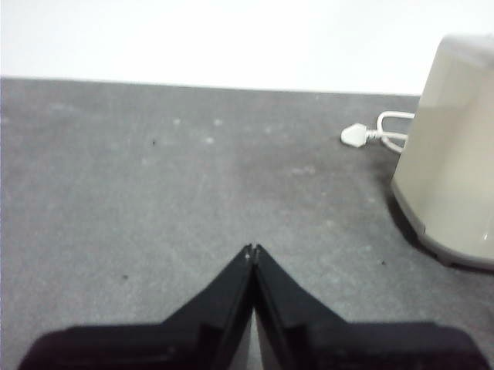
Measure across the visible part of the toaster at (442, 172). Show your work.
Physical span: about 19.6 cm
Opposite edges: (442, 38), (442, 259)
Apparent span = 259 - 38 = 221 px
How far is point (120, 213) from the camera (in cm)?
33.7
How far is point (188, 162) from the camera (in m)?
0.434
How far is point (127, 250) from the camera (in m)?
0.297
